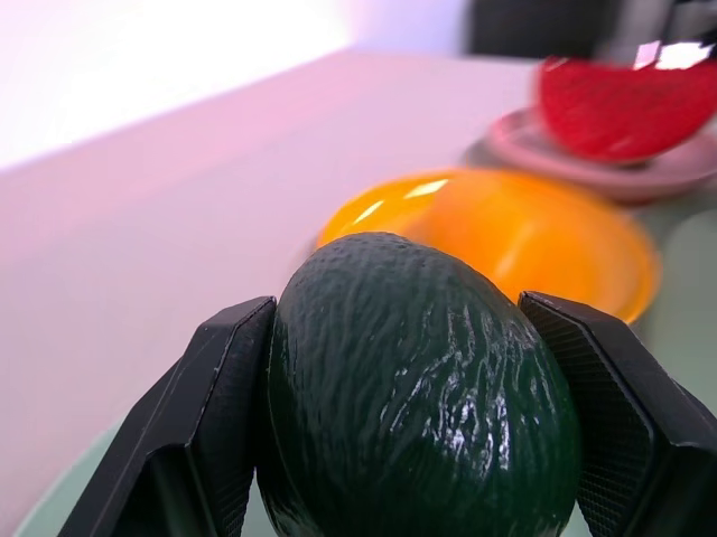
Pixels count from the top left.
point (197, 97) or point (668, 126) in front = point (668, 126)
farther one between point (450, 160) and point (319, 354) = point (450, 160)
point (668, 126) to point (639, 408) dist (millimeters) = 370
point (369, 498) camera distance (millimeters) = 58
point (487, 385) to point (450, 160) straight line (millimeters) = 375
